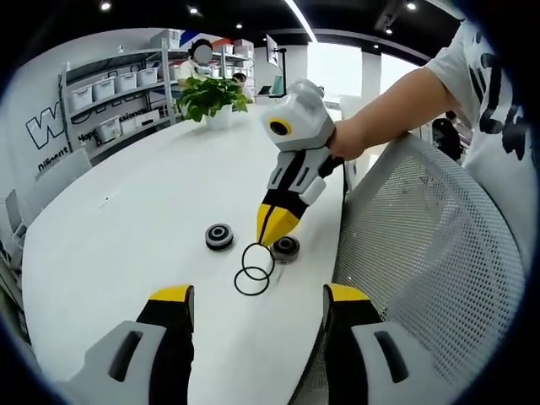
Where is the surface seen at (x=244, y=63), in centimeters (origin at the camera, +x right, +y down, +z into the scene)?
(-58.4, -354.4, 341.4)

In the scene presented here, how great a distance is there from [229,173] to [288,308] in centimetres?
34.9

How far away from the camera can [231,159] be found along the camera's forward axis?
514 mm

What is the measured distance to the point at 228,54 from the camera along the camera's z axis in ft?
8.53

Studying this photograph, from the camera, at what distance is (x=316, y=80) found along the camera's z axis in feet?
13.06

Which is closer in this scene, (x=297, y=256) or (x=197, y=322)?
(x=197, y=322)

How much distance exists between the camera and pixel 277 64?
1711 millimetres

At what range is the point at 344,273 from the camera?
0.740 ft

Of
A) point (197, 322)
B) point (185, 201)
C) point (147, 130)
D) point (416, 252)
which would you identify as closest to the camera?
point (416, 252)

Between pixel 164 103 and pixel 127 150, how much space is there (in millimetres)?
2043

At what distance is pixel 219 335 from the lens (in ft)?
0.51

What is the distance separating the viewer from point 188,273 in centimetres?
22.0

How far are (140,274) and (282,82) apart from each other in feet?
7.22

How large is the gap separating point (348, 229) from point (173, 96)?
305.6 cm

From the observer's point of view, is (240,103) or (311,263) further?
(240,103)

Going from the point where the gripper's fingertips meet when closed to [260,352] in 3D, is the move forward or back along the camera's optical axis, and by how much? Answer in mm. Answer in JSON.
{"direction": "forward", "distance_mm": 27}

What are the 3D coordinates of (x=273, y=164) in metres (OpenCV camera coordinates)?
(0.017, -0.109, 0.474)

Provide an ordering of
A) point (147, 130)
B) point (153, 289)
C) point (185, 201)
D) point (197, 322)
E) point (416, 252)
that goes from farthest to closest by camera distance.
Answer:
point (147, 130) > point (185, 201) > point (153, 289) > point (197, 322) > point (416, 252)

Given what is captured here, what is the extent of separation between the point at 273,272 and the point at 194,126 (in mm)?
1049

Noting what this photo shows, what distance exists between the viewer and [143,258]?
23.3 cm

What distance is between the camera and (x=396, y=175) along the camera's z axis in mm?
230

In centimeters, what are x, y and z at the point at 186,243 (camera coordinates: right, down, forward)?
(-13.0, 6.1, 26.3)

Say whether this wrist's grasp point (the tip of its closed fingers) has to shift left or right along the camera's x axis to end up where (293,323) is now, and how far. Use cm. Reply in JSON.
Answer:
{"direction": "right", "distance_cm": 2.5}

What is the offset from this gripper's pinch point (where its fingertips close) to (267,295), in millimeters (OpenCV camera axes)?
(-3, 52, 84)

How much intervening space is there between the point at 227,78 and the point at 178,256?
0.89m

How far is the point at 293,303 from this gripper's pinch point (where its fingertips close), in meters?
0.10

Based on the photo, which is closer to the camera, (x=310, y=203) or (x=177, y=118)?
(x=310, y=203)
